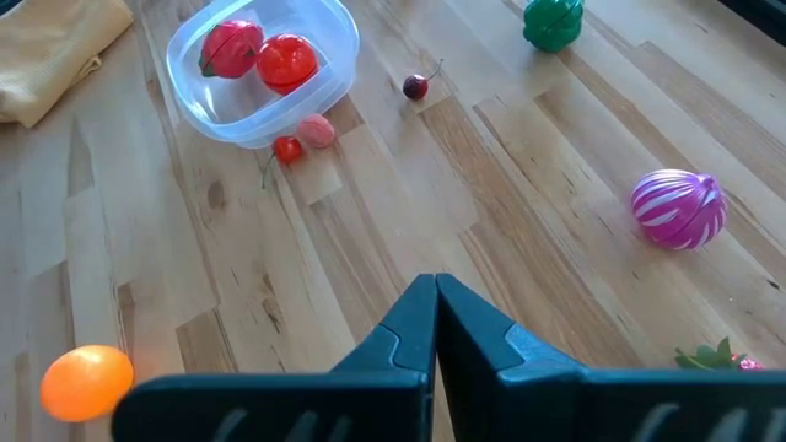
Prompt: Along the direction of approach, how far does the red round fruit at column 233, row 42 lie ahead of the tips?
Response: 12.9in.

Prompt: Please tell me if, in the camera image, the end effector must shift up or down to be aimed at the red round fruit at column 233, row 42.
Response: Up.

Prompt: For the red round fruit at column 233, row 42, what's the left/right correction for the gripper?
Response: Left: 6.7in.

